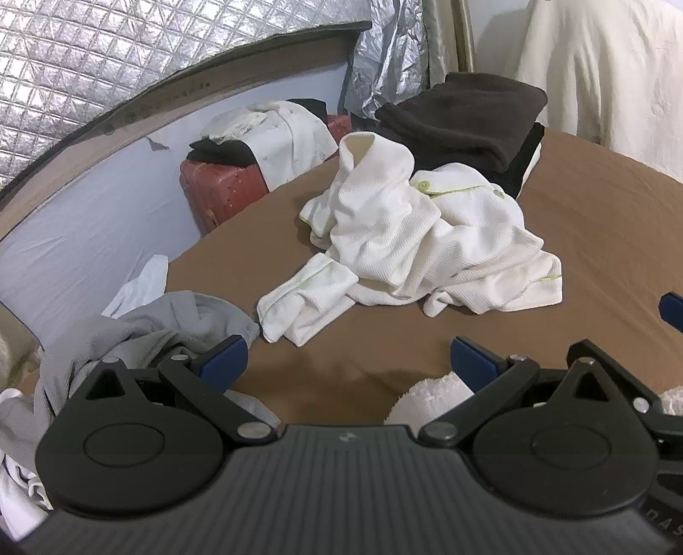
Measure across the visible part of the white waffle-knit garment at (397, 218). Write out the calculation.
Real span ≈ 20.0 cm
Opposite edges: (384, 138), (411, 301)
Span in the image = √((411 - 384)² + (301 - 138)²) = 165 px
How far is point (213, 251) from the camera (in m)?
0.52
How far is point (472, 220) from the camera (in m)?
0.36
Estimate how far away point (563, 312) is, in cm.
34.4
